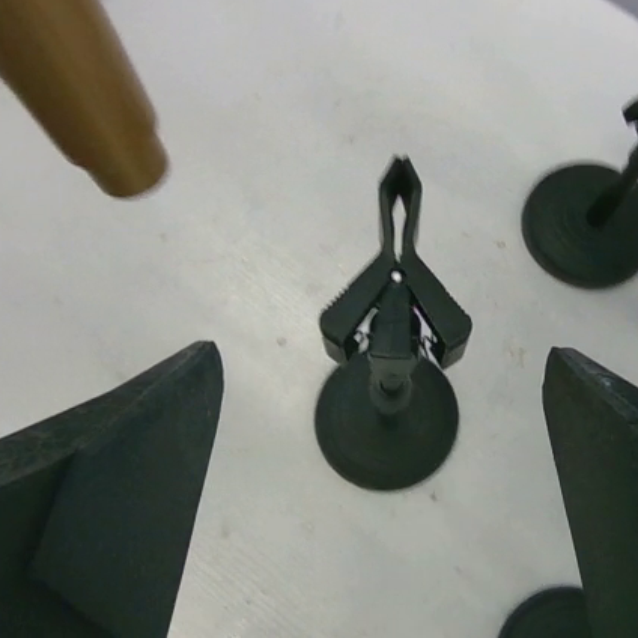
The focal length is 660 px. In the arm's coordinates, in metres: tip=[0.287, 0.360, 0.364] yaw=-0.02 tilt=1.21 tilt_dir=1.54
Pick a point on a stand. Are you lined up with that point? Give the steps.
Stand: pixel (387, 431)
Going straight down, the gripper lands at: (375, 460)
Error right in the picture ≈ 0.009 m
Error up in the picture ≈ 0.021 m
Picture right, in the arm's axes = (cos(yaw), sin(yaw)) = (cos(-0.02), sin(-0.02)) = (1.000, -0.020)
Picture up, in the arm's axes = (-sin(yaw), cos(yaw)) = (0.020, 1.000)
Move = error right × picture right + error up × picture up = 0.009 × (1.000, -0.020) + 0.021 × (0.020, 1.000) = (0.009, 0.021) m
New position = tip + move = (0.287, 0.360) + (0.009, 0.021) = (0.296, 0.381) m
Length of the move = √(0.009² + 0.021²) = 0.023 m
Lined up (within 0.02 m)? 0.023 ≥ 0.02, so no
